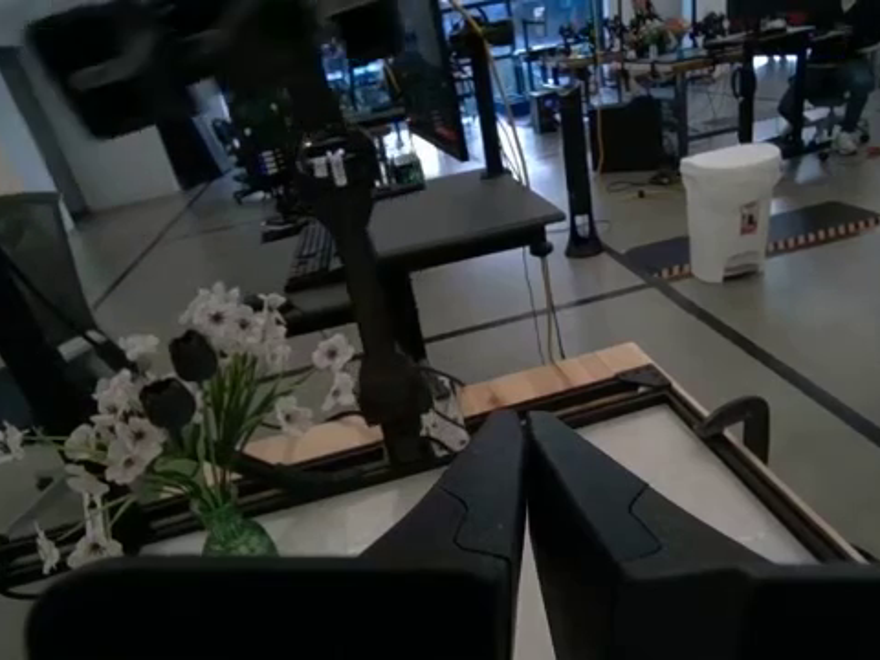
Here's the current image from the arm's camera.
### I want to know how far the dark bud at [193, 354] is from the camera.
That's 481mm.

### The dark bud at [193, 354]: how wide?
That'd be about 34mm.

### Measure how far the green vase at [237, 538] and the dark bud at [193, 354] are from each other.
Just about 233mm.

